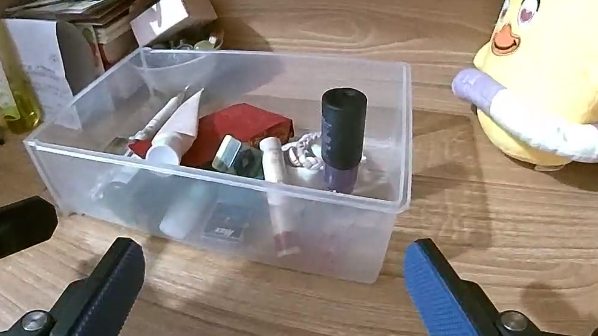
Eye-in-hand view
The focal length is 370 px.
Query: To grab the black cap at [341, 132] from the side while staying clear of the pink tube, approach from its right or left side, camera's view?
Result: right
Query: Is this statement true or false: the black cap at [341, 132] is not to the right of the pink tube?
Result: false
